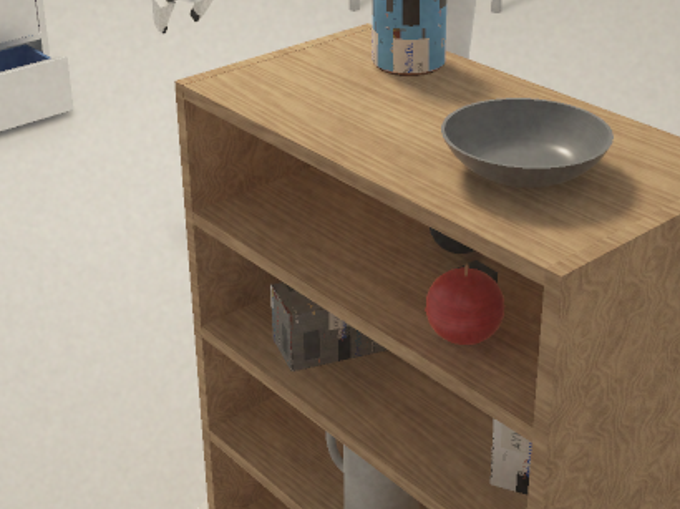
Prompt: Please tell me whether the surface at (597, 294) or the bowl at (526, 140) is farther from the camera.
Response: The bowl at (526, 140)

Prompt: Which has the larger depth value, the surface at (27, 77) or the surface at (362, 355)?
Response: The surface at (27, 77)

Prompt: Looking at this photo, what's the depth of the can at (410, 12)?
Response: 1.13 meters

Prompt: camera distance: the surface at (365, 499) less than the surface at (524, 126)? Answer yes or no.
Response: No

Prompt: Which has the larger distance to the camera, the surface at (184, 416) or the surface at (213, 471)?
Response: The surface at (184, 416)

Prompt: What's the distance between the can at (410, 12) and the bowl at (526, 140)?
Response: 0.20 meters

